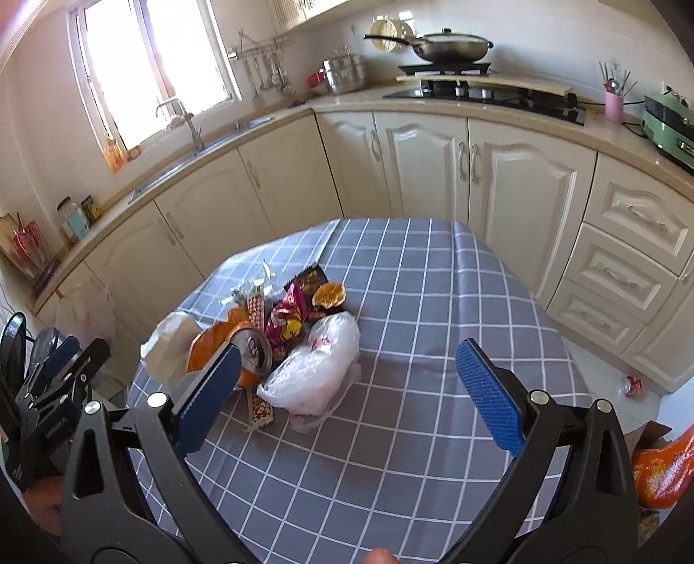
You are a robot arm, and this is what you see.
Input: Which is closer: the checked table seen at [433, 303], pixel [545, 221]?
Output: the checked table seen at [433, 303]
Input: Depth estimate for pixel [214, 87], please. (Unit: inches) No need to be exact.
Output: ~51 inches
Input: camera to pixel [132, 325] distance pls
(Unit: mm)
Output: ~970 millimeters
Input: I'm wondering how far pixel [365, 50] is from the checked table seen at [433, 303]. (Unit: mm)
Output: ~1685 millimeters
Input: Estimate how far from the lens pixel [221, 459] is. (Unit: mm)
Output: ~197 millimeters
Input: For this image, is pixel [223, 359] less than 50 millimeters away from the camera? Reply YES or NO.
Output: NO
